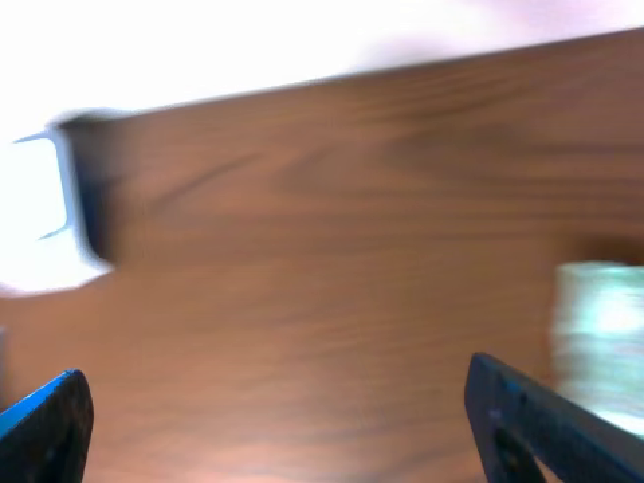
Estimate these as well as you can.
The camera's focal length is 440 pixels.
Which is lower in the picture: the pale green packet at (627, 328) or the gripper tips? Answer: the gripper tips
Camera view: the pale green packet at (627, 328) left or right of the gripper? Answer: right
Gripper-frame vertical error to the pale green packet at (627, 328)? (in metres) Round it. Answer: down by 0.11 meters
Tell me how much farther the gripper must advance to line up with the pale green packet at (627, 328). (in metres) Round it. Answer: 0.18 meters
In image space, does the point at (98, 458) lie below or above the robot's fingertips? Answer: below
